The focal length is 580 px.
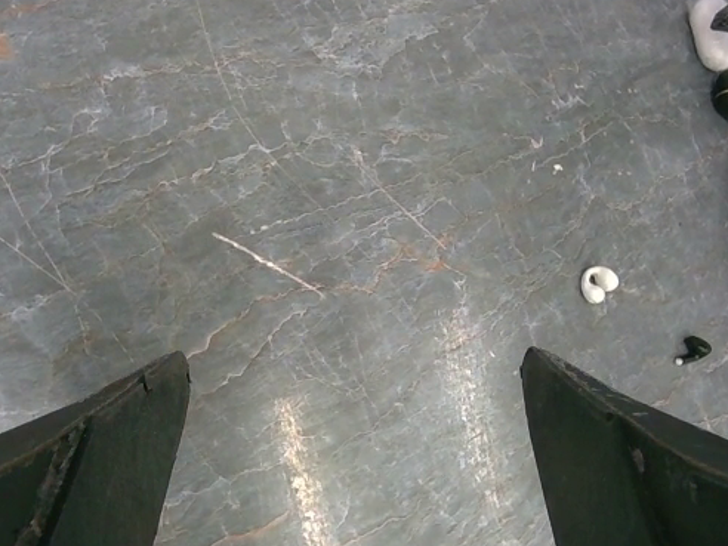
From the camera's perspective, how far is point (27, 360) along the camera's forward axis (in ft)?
0.841

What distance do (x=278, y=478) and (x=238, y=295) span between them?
0.097 meters

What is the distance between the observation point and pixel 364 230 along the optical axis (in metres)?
0.344

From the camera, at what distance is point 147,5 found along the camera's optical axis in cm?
31.1

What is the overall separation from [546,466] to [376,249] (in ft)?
0.745

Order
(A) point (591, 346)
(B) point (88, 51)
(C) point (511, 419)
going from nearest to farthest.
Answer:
1. (B) point (88, 51)
2. (C) point (511, 419)
3. (A) point (591, 346)

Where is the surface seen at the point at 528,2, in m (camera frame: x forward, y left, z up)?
(0.442, -0.125, 0.205)

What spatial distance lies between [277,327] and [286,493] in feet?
0.281

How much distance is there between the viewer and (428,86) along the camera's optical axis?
384 mm

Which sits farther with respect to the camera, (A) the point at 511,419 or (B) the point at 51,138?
(A) the point at 511,419

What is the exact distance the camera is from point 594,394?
113mm

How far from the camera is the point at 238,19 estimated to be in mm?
333

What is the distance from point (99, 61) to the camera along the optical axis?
29.5cm

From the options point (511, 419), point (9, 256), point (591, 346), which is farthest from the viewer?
point (591, 346)

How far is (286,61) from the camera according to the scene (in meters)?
0.342

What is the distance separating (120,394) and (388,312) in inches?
9.43

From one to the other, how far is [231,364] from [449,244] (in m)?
0.156

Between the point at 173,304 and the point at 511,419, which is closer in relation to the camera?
the point at 173,304

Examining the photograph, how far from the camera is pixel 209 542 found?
10.83 inches

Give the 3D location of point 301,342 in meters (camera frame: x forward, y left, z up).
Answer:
(0.314, 0.034, -0.038)

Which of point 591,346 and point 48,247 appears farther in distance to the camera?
point 591,346

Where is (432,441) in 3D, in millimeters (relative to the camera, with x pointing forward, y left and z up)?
(338, -40, -99)

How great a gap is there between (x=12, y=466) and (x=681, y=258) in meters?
0.496
